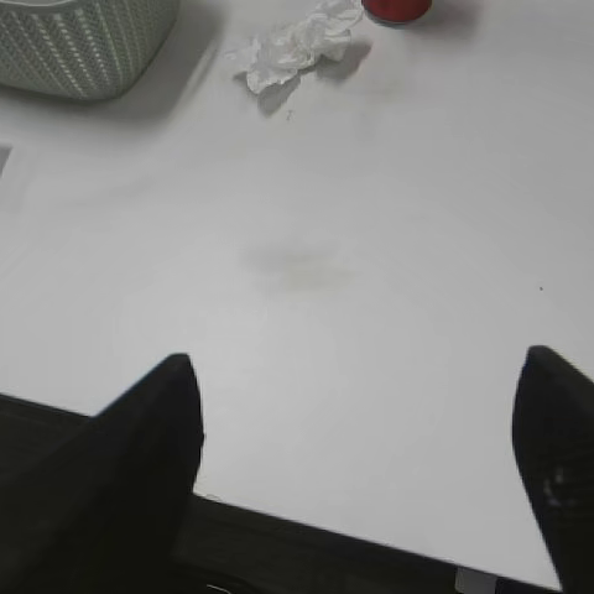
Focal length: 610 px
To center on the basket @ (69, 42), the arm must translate left.
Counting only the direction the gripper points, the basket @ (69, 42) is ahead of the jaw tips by 0.28 m.
